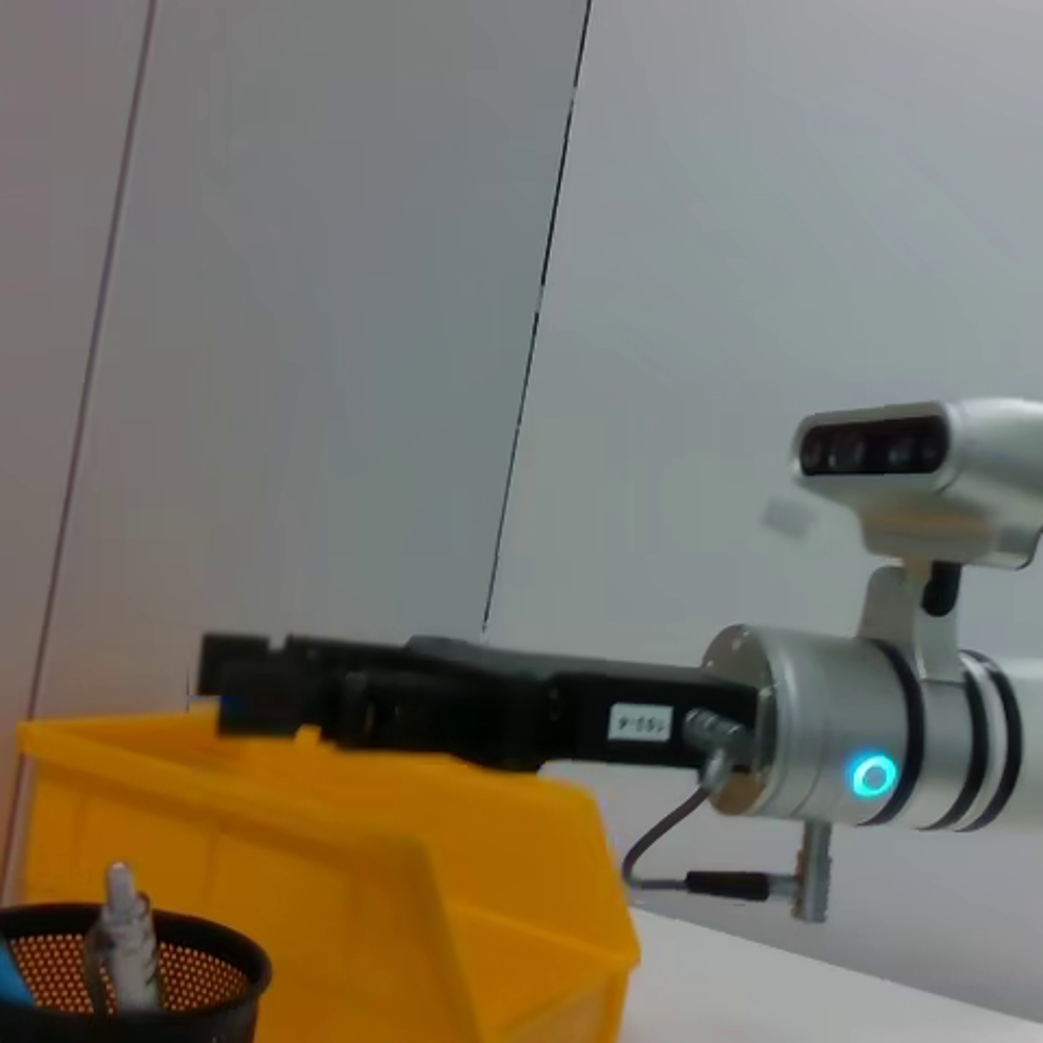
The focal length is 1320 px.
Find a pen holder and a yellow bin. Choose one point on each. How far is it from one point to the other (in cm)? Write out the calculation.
Pen holder: at (218, 972), depth ≈ 36.8 cm
Yellow bin: at (429, 900), depth ≈ 43.7 cm
Offset in the image plane ≈ 4.9 cm
Depth offset = 43.7 − 36.8 = 6.9 cm
Total distance = √(offset in the image plane² + depth offset²) = √(4.9² + 6.9²) = 8.5 cm
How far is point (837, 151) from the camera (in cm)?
84.2
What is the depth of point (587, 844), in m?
0.552
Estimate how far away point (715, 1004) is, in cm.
68.2
